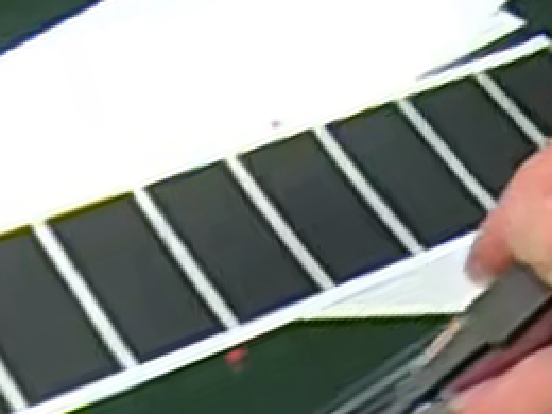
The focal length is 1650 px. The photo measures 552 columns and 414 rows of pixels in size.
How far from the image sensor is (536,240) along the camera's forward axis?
0.958 ft

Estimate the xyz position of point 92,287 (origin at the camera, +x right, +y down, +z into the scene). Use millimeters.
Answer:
(-44, 19, 400)

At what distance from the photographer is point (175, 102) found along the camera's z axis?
1.449ft

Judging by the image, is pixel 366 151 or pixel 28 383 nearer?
pixel 28 383

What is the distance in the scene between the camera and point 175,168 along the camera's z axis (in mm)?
428

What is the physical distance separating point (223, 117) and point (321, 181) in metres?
0.032

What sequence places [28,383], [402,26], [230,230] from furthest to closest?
[402,26] → [230,230] → [28,383]

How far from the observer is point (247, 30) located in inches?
18.45

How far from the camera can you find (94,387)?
37.7 cm

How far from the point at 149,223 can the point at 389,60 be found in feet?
0.304

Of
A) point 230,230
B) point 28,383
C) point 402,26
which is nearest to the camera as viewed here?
point 28,383

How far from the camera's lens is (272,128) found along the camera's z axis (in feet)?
1.447

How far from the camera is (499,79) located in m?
0.467

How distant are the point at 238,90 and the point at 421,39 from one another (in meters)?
0.061

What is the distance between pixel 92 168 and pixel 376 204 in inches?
2.87

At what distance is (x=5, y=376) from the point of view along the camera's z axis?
0.378 m

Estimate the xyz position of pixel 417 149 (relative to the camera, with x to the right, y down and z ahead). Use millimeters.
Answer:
(38, -16, 444)

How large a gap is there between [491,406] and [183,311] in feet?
0.381

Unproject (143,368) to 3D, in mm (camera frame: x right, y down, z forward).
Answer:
(-30, 37, 383)

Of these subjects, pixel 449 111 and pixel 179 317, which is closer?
pixel 179 317

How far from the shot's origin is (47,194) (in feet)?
1.360

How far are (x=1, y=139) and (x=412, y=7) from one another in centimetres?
13.2

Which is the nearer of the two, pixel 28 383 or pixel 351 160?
pixel 28 383
